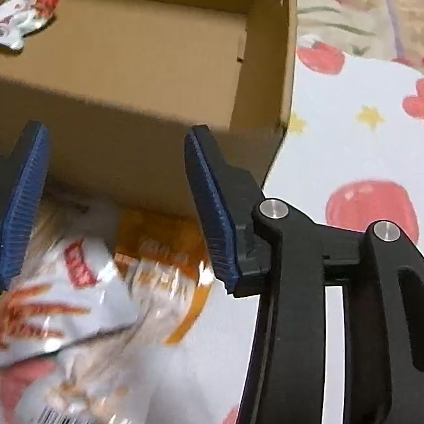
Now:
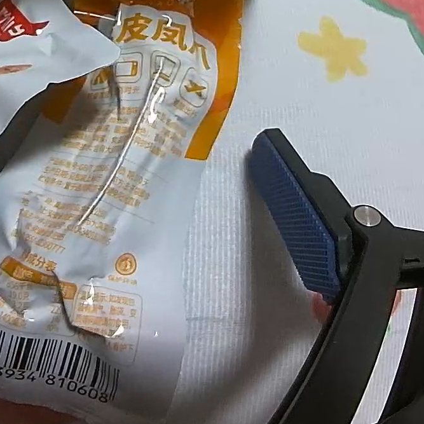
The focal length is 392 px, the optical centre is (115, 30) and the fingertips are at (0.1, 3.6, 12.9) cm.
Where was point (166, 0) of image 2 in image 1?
[169, 256]
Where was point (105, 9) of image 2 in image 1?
[133, 256]
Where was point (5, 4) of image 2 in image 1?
[77, 250]
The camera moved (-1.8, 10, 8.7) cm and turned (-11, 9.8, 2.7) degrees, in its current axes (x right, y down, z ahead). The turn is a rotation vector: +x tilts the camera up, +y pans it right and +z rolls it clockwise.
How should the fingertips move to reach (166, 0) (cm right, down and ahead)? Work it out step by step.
Match in image 1: (169, 256)
Lens distortion: too large to triangulate
Depth by eye ≈ 13.6 cm
Right of the camera = (x - centre x) · depth / focal length = (166 - 115) · 13.6 / 392 = 1.8 cm
Down from the camera = (y - centre y) · depth / focal length = (0 - 30) · 13.6 / 392 = -1.0 cm
From the fingertips = (right, down, depth) - fingertips = (1.8, -1.0, 13.6) - (0.1, 3.6, 12.9) = (1.7, -4.6, 0.7) cm
Between the fingers? no
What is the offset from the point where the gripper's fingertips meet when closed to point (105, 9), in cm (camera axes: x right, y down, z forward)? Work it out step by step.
Match in image 1: (133, 256)
Lens distortion: too large to triangulate
Depth by eye ≈ 13.5 cm
Right of the camera = (x - centre x) · depth / focal length = (105 - 115) · 13.5 / 392 = -0.3 cm
Down from the camera = (y - centre y) · depth / focal length = (9 - 30) · 13.5 / 392 = -0.7 cm
From the fingertips = (right, down, depth) - fingertips = (-0.3, -0.7, 13.5) - (0.1, 3.6, 12.9) = (-0.4, -4.3, 0.6) cm
Between the fingers? no
